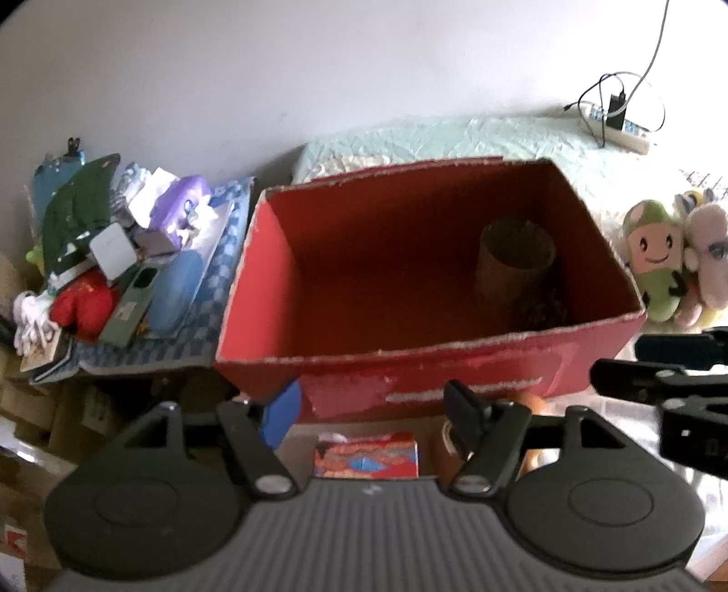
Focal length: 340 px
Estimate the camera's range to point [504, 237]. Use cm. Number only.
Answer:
35.5
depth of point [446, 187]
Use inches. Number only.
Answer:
12.6
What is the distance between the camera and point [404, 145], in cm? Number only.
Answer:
58.4
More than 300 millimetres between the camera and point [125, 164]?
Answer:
Yes
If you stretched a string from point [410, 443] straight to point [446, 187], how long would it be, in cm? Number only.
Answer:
24.0
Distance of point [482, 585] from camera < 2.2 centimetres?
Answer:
No
